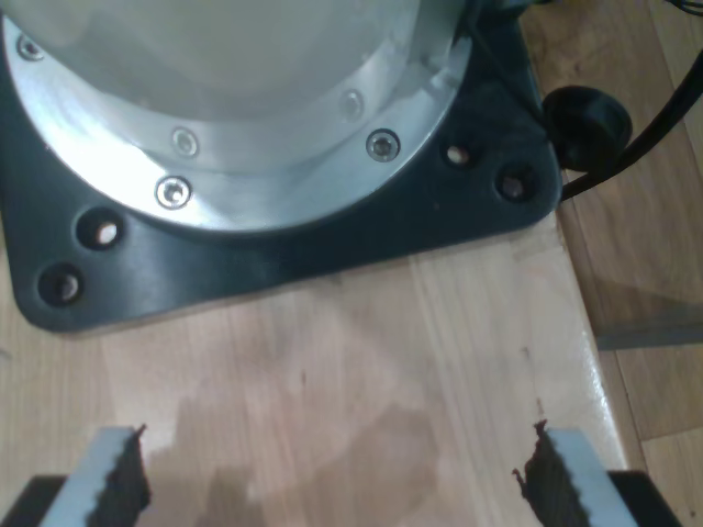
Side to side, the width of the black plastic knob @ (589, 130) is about two centimetres.
